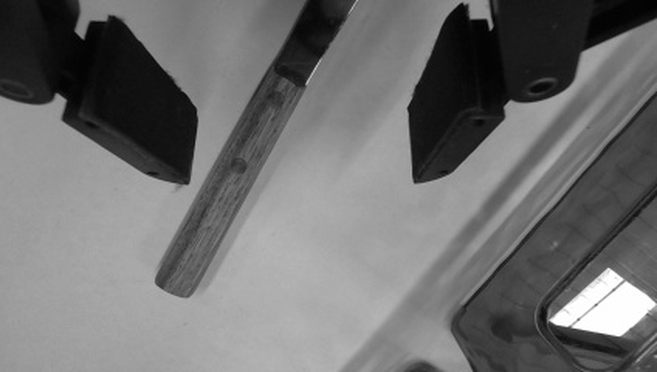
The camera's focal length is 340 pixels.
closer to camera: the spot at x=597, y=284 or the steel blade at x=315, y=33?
That's the steel blade at x=315, y=33.
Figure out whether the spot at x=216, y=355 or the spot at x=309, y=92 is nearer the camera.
The spot at x=309, y=92 is in front.
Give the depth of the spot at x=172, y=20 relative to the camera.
Estimated at 11.6 cm.
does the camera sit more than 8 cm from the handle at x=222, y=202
Yes.
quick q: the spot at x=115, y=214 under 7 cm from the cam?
No.
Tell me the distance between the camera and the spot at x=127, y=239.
Close to 13.8 cm.
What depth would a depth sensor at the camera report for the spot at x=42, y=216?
Looks like 13.3 cm.
